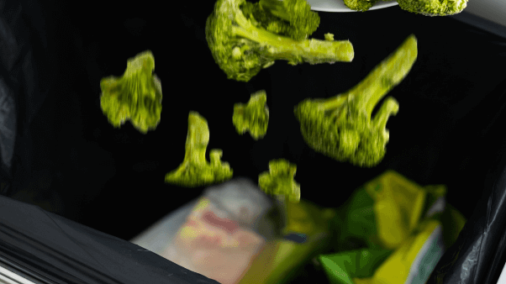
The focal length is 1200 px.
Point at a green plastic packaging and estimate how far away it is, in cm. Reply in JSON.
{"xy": [387, 248], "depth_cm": 100.2}
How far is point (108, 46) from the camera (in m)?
1.041
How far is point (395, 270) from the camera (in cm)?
95.7
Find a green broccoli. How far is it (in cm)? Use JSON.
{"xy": [259, 42], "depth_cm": 90.0}
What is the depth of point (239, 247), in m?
1.041
